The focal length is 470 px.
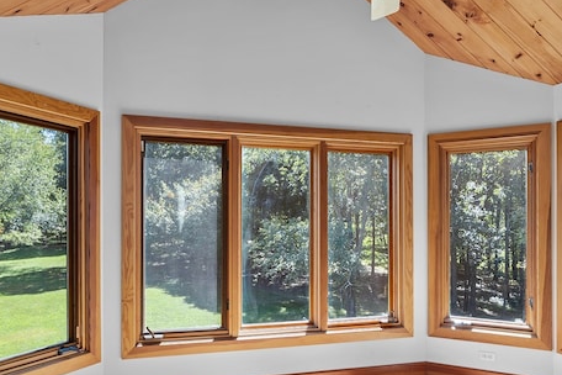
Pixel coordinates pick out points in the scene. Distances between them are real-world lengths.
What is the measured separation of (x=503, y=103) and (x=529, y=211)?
0.85 meters

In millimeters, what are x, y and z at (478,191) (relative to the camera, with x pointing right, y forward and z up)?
(1562, 3745, -39)

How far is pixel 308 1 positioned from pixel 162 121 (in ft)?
4.92

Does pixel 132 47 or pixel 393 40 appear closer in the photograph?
pixel 132 47

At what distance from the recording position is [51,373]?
266 cm

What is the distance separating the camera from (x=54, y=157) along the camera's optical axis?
9.39ft

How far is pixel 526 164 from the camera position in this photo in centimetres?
361

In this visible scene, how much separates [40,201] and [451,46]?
3.12m

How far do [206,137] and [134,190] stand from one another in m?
0.64

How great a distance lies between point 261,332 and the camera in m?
3.44

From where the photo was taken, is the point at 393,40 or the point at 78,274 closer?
the point at 78,274

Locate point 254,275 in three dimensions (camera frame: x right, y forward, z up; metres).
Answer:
(-0.20, 3.50, -0.67)

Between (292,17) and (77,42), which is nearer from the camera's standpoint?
(77,42)

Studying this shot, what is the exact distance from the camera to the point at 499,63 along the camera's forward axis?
357cm

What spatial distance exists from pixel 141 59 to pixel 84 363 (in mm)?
2026

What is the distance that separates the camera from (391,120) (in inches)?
150

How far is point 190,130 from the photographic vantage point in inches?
128

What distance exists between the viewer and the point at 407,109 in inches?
152

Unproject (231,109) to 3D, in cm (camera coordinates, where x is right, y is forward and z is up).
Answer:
(-36, 339, 56)

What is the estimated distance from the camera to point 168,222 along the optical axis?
3287 millimetres

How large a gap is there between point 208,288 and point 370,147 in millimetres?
1697
